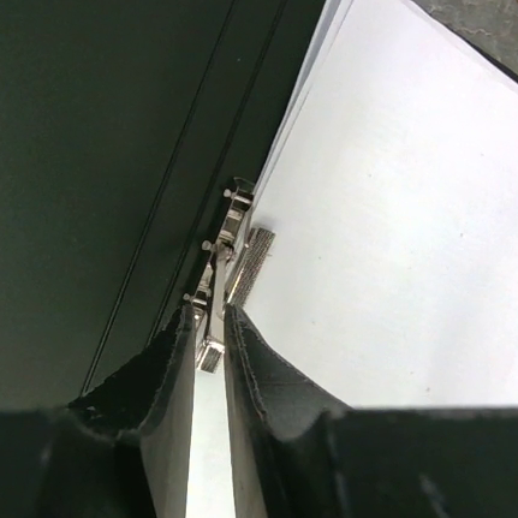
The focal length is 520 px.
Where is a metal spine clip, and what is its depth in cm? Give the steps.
Pixel: (236, 249)
Edges: (203, 266), (251, 286)
Span in pixels = √((251 − 203)² + (286 − 266)²) = 52 px
Real span ≈ 2.5 cm
Distance from the camera = focal length × real span ÷ span in pixels = 520 × 2.5 ÷ 52 = 25.0 cm
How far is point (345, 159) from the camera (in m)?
0.242
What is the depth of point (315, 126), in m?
0.234
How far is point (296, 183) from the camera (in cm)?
23.7
